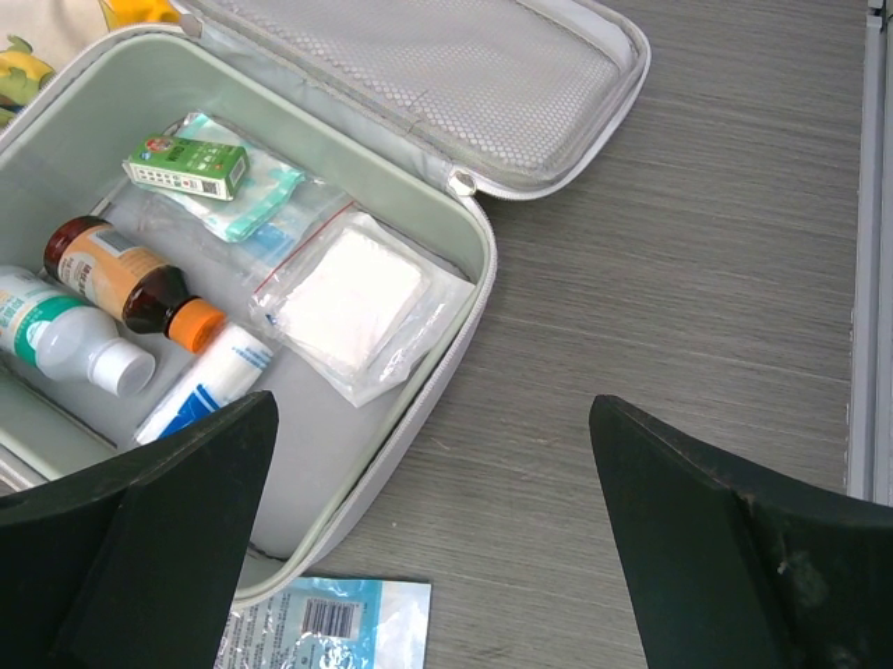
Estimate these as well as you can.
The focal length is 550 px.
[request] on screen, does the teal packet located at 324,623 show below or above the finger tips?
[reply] Below
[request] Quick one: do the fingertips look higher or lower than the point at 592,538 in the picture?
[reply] Higher
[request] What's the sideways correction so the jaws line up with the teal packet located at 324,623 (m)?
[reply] Left: 0.060 m
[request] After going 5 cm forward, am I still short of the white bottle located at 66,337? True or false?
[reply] True
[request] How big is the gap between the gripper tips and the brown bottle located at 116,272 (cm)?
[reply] 23.6 cm
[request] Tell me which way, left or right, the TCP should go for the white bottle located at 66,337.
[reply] Left
